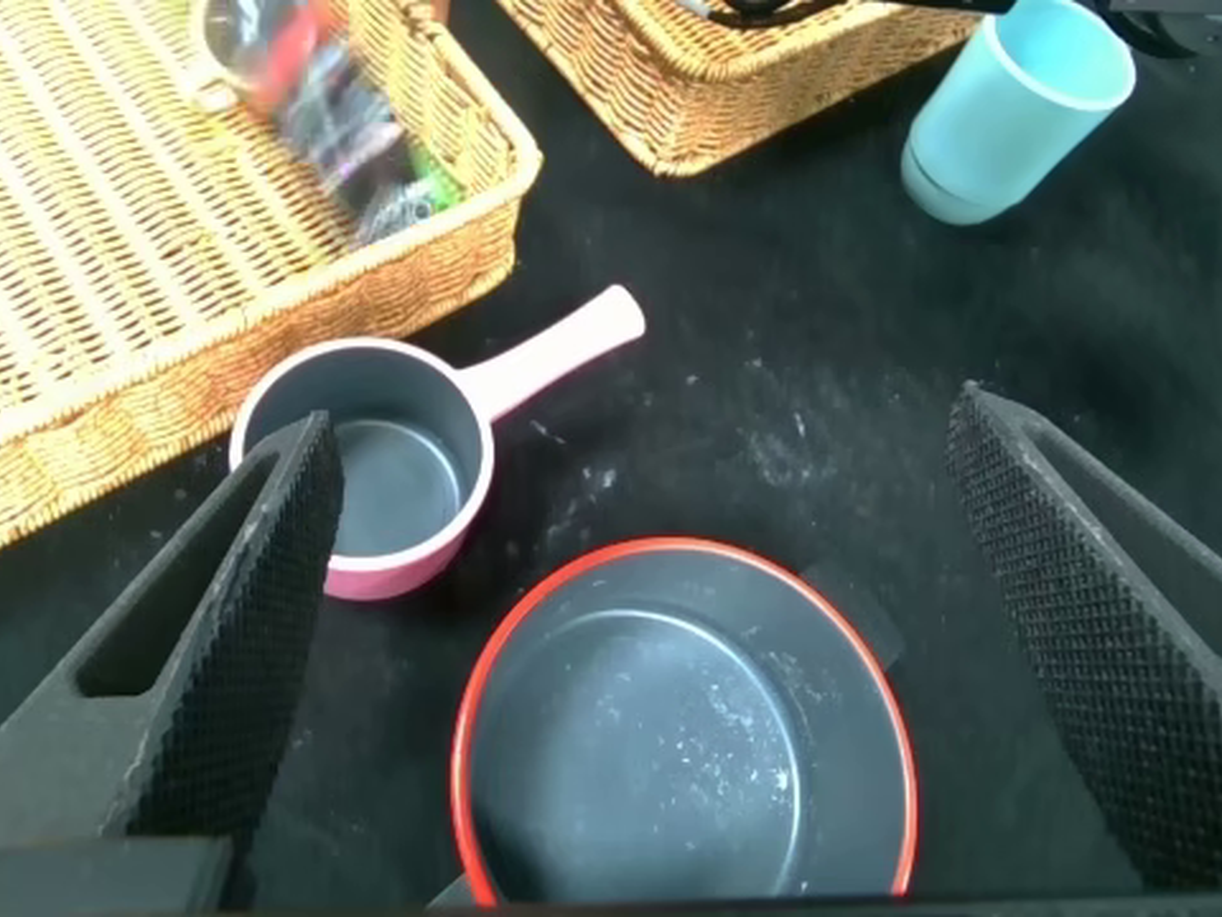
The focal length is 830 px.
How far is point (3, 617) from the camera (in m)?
0.286
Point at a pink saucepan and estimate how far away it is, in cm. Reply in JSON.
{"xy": [416, 408], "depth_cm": 32.8}
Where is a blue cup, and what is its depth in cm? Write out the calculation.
Position in the image: (996, 136)
Edges: (957, 57), (1059, 161)
Size in the image = √((1059 − 957)² + (161 − 57)²) = 146 px
Actual size ≈ 7.4 cm
Distance from the camera = focal length × actual size / size in the image = 830 × 7.4 / 146 = 42.1 cm
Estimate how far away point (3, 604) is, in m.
0.288
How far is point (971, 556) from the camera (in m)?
0.376
